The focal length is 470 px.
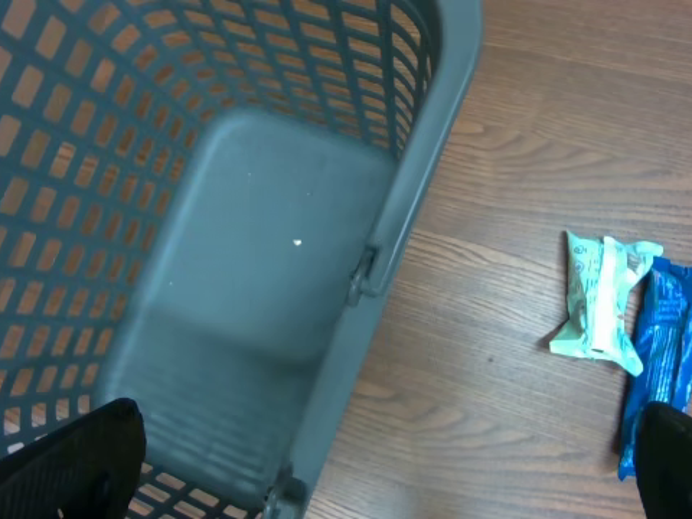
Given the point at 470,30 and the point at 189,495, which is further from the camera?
the point at 189,495

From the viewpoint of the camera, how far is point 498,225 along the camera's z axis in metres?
0.456

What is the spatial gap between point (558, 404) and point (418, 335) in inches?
5.75

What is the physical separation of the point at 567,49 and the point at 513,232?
0.659 feet

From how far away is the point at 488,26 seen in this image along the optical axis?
0.485 metres

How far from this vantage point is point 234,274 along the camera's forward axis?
479 millimetres

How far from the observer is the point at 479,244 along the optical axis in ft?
1.503

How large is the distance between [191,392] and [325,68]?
32.8cm

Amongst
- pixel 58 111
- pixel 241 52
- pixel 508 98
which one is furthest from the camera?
pixel 508 98

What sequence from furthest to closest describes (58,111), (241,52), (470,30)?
(241,52) > (58,111) > (470,30)

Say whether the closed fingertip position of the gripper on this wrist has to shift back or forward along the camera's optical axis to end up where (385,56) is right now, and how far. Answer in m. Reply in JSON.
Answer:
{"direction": "forward", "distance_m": 0.206}

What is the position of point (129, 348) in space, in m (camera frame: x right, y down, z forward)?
(-0.217, 0.089, 0.487)

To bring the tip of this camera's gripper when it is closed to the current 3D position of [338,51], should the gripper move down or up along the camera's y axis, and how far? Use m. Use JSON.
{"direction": "up", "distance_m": 0.176}

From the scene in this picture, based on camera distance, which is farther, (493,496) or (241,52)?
(493,496)

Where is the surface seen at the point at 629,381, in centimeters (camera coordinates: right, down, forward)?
(26.4, 11.3, 41.3)

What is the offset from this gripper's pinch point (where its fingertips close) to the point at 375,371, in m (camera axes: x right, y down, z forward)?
(0.023, 0.077, 0.368)

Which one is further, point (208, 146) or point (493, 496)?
point (208, 146)

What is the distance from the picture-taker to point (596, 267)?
399 millimetres

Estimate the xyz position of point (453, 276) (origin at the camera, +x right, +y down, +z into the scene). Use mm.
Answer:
(107, 16, 459)

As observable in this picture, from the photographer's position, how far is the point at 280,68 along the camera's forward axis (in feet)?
1.248

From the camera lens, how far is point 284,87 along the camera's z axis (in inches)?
16.25

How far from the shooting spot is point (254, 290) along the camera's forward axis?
473 millimetres

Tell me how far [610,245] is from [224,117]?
396mm

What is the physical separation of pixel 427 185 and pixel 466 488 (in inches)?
13.73

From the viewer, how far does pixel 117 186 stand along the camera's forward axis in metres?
0.418

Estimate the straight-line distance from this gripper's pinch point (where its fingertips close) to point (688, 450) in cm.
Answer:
5.4
